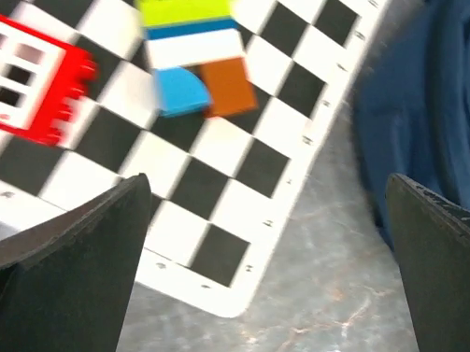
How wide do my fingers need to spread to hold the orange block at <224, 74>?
About 31 millimetres across.
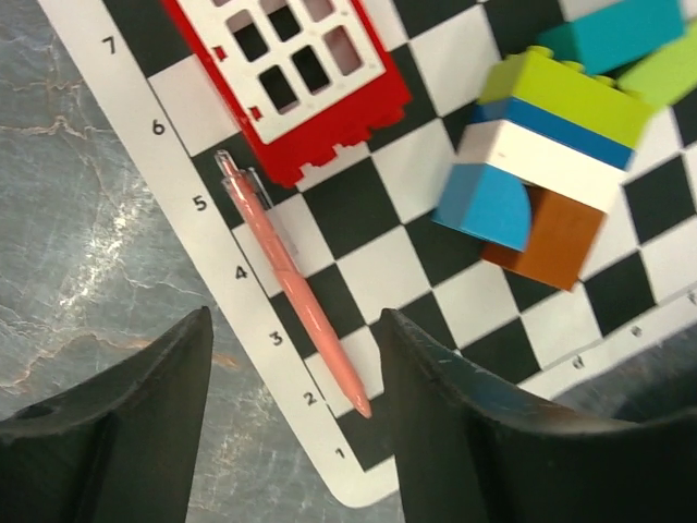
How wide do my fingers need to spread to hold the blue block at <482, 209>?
About 39 millimetres across.
